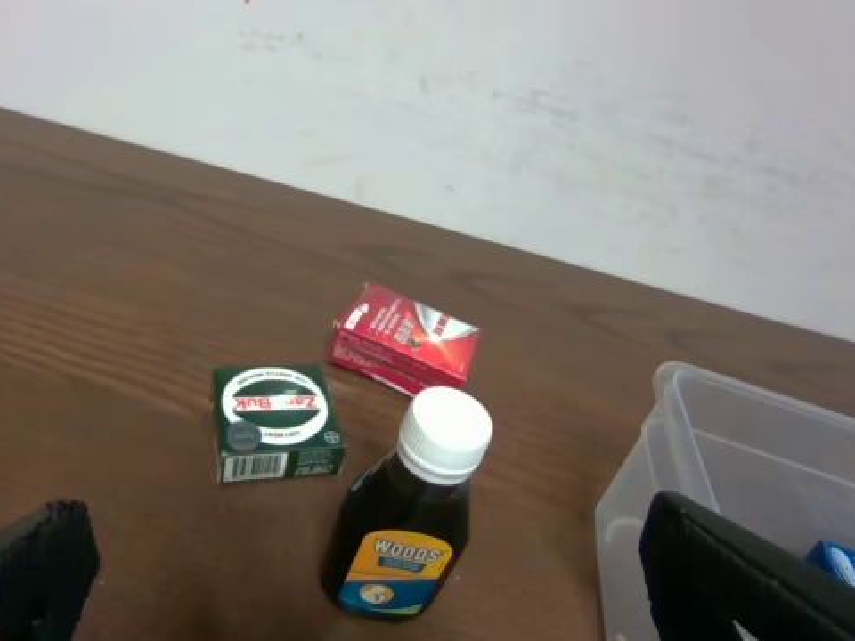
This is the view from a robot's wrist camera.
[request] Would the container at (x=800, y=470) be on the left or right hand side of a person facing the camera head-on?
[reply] Left
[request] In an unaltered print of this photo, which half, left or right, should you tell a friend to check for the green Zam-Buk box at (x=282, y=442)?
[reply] Left
